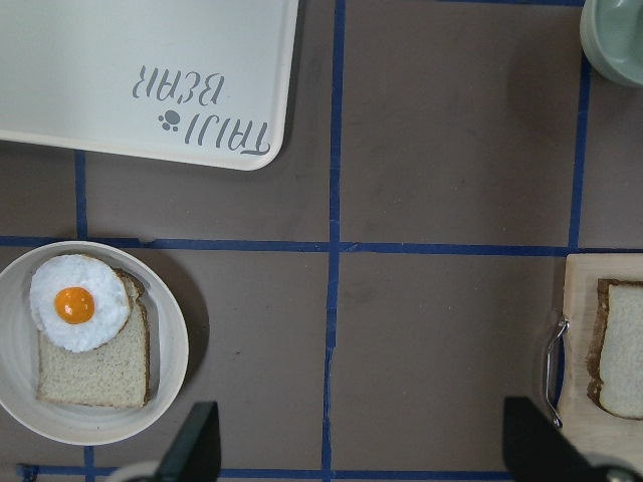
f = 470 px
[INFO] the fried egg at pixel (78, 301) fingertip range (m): 0.360
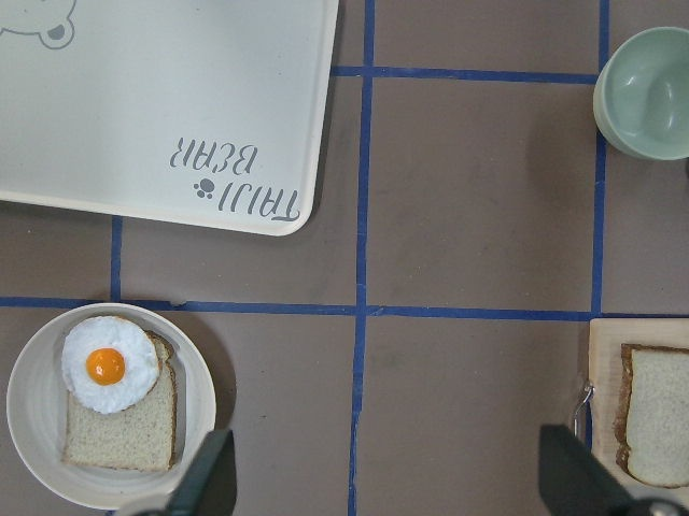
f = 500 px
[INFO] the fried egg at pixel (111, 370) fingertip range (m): 0.390
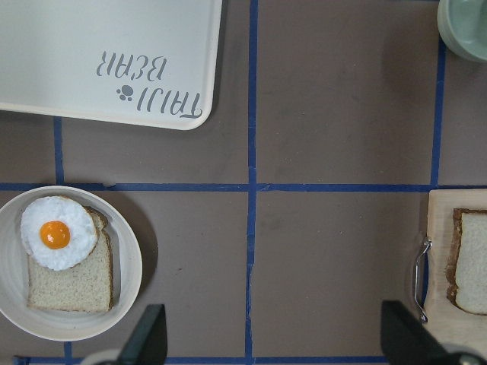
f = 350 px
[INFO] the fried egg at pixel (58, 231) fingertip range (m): 0.357
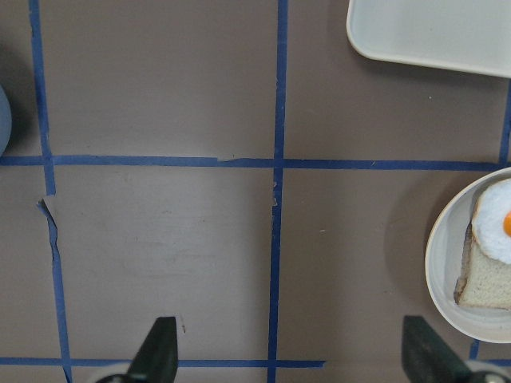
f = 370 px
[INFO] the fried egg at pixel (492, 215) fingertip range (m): 0.317
